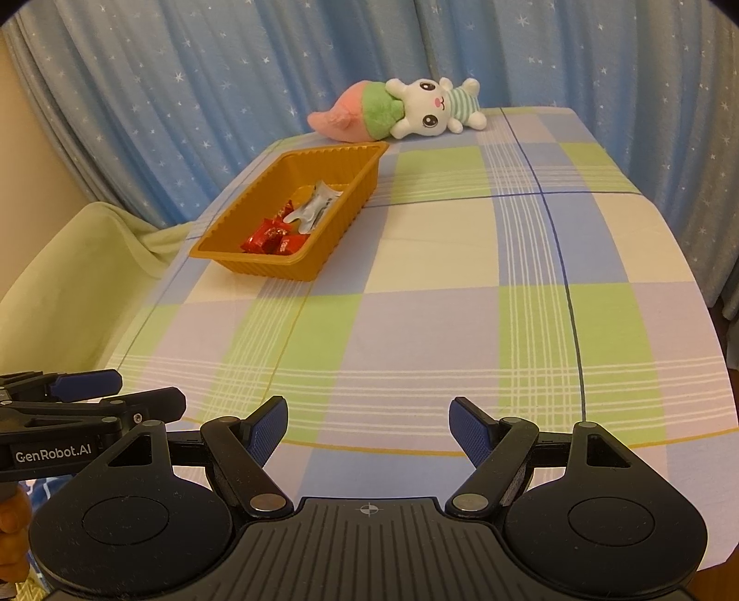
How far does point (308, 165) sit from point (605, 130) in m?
0.806

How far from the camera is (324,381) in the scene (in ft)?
1.048

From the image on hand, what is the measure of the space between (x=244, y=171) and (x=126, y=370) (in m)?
0.562

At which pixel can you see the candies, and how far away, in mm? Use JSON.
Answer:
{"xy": [272, 241], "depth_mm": 451}

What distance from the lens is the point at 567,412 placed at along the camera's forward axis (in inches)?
9.12

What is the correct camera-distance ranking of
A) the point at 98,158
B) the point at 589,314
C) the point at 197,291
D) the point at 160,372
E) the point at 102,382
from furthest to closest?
the point at 98,158
the point at 197,291
the point at 160,372
the point at 589,314
the point at 102,382

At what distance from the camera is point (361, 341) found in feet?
1.105

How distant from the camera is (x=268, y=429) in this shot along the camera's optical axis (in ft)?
0.352

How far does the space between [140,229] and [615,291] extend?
1.560 metres

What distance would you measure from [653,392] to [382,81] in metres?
0.940

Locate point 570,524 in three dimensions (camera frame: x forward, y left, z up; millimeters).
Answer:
(46, -36, -36)

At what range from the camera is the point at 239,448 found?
76 mm

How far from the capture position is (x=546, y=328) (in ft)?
0.935

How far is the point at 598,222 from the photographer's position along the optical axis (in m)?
0.345

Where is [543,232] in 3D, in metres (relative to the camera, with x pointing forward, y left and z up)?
(0.363, -0.206, 0.103)

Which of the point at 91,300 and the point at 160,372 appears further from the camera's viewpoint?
the point at 91,300

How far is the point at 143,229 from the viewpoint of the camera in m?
1.205

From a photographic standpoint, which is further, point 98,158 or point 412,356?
point 98,158
